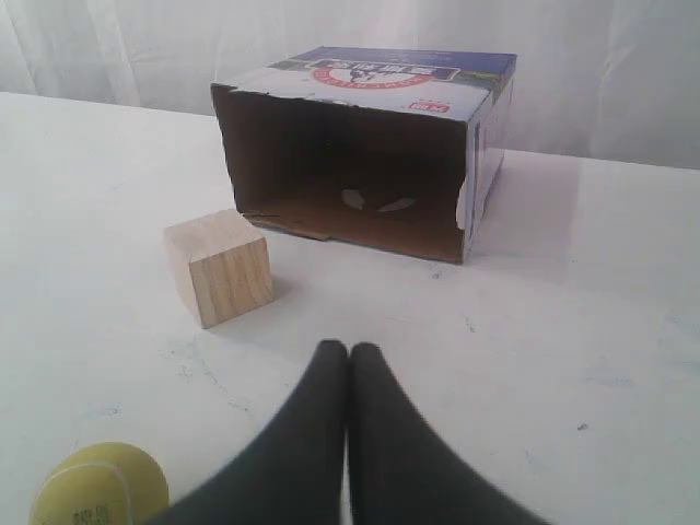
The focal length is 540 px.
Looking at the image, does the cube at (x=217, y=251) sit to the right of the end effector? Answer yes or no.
No
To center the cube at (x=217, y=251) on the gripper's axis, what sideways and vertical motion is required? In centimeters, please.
Left: 9.1 cm and down: 7.1 cm
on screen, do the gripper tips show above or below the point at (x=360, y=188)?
Below
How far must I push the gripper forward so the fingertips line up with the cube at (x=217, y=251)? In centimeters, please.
~26.0 cm
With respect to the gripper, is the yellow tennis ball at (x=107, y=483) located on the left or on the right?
Left
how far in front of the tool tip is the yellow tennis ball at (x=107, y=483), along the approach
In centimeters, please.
~8.6 cm
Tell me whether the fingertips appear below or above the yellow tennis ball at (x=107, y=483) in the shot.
Above
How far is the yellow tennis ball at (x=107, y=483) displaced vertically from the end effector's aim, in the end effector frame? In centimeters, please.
Down: 11.1 cm
